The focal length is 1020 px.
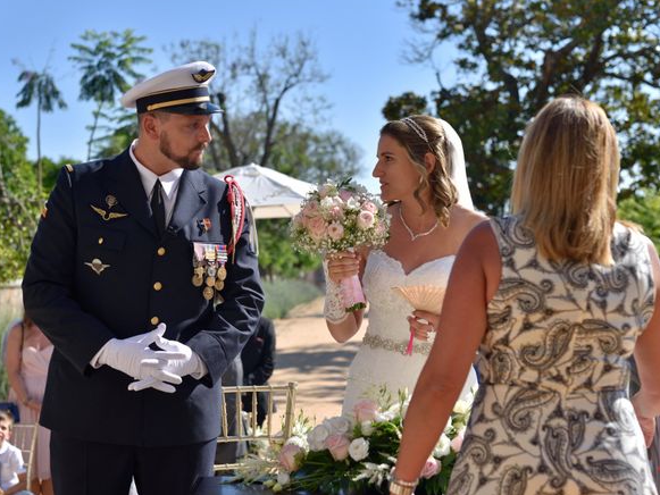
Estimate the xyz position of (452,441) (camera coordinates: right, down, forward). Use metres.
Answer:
(0.40, 0.62, 3.31)

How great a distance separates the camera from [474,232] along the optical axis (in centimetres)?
246

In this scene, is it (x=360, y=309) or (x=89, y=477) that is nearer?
(x=89, y=477)

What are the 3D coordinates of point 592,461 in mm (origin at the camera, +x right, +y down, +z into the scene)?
(603, 492, 2359)

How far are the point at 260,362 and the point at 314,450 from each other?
5.54 metres

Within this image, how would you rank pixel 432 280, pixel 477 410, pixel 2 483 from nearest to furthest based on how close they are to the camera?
pixel 477 410 → pixel 432 280 → pixel 2 483

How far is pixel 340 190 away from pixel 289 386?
144 cm

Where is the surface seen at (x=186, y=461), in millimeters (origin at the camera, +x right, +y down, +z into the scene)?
(-534, 798, 3808)

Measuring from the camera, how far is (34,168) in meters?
52.0

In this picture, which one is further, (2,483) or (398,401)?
(2,483)

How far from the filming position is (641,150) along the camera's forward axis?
17.2 meters

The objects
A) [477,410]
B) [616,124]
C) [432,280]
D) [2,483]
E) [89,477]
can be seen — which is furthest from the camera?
[616,124]

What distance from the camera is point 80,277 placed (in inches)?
149

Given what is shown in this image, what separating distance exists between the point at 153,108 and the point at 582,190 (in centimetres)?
204

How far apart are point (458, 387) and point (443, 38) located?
1679 centimetres

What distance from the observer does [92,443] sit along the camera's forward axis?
372 centimetres

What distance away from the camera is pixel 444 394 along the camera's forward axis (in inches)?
96.6

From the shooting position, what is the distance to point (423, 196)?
452cm

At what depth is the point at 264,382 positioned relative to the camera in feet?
29.2

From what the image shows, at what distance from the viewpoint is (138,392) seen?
3.74 meters

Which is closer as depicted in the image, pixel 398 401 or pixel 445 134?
pixel 398 401

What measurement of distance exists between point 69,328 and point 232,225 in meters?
0.79

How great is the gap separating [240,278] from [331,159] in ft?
150
